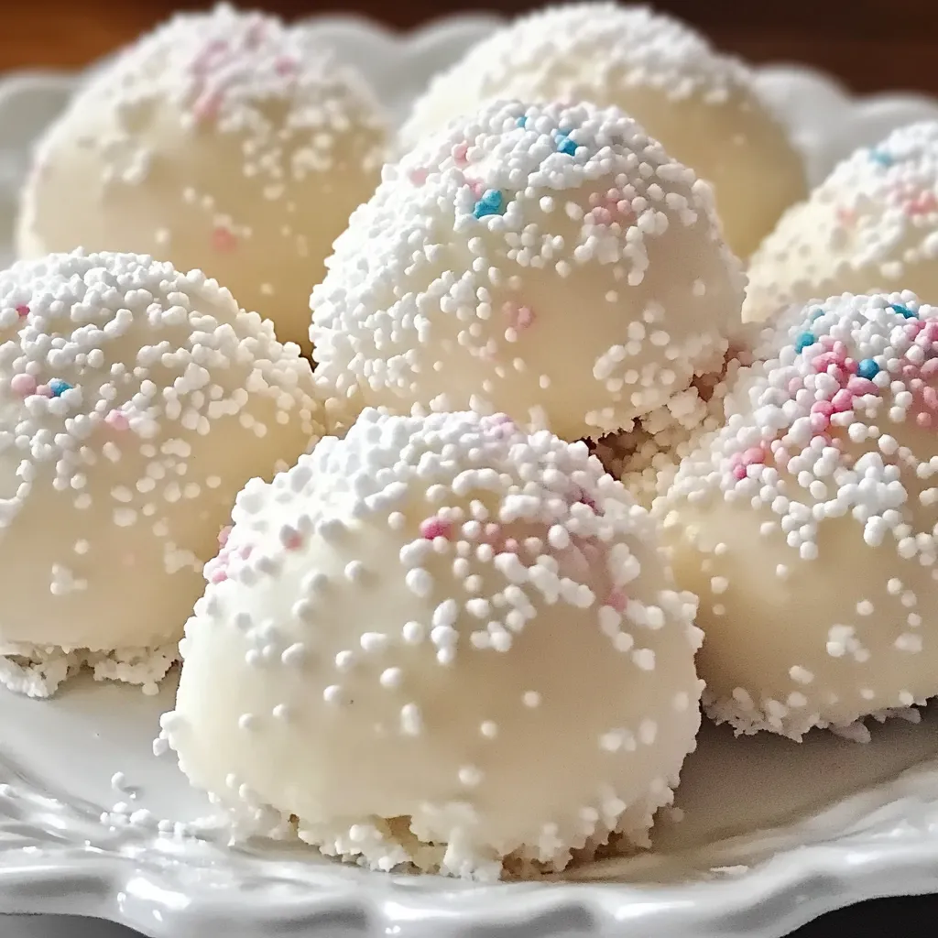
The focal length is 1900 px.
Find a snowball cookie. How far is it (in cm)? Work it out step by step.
Pixel: (440, 653)
Edge pixels: (189, 634), (692, 668)
Apparent size = sqrt((692 - 189)^2 + (668 - 634)^2) = 504 px
Real size ≈ 4.0 cm
Distance = focal length * real size / apparent size = 1900 * 4.0 / 504 = 15.1 cm
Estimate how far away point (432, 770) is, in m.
0.15
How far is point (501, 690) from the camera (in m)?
0.15
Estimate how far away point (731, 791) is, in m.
0.17
